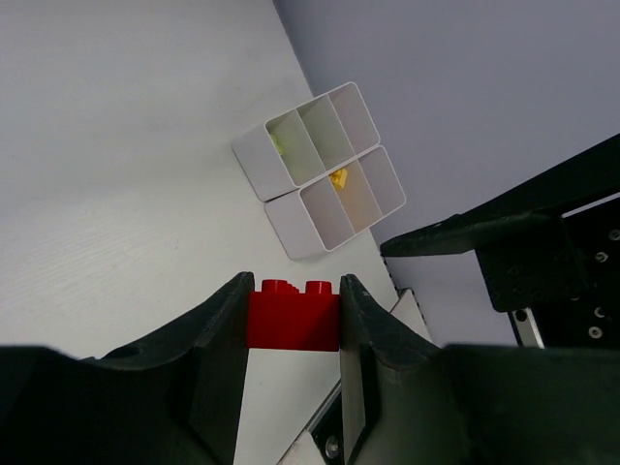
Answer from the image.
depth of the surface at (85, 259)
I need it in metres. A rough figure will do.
~0.35m
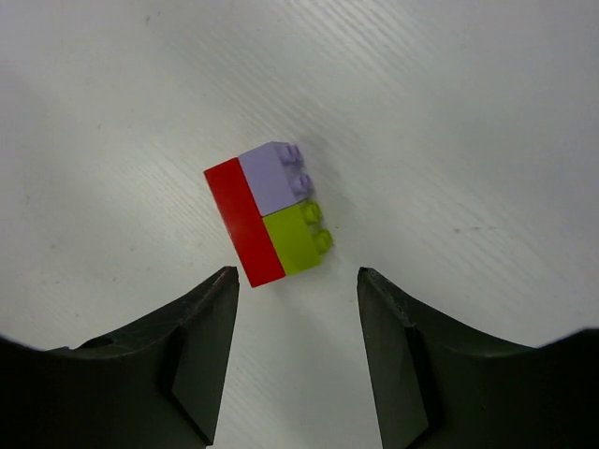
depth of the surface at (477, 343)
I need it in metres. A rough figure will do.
~0.07m
